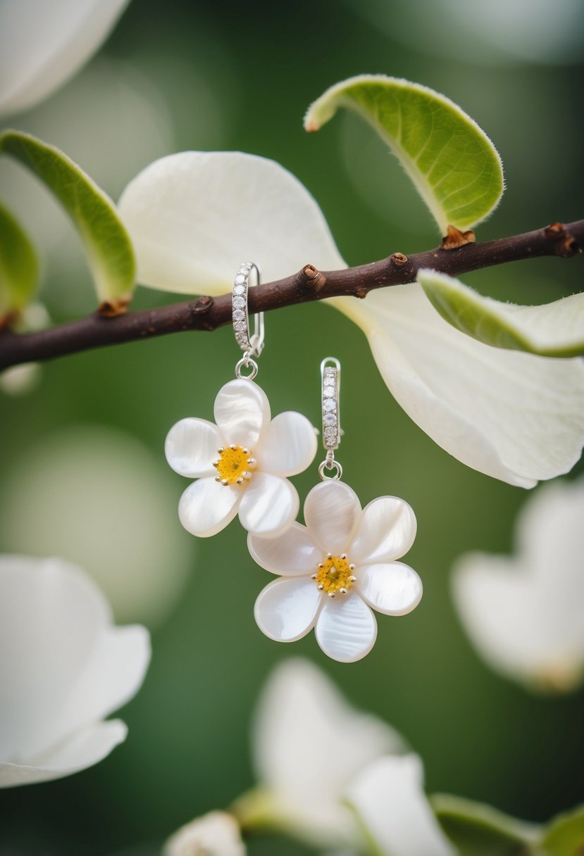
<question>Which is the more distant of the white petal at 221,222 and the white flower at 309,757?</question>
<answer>white flower</answer>
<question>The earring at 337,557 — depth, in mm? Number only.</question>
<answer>132</answer>
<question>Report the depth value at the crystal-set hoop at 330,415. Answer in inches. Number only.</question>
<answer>5.3</answer>
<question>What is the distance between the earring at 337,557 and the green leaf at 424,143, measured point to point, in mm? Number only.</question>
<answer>53</answer>
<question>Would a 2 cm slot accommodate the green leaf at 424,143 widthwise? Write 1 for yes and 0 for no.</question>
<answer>1</answer>
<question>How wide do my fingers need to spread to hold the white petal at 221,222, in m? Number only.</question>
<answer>0.020</answer>
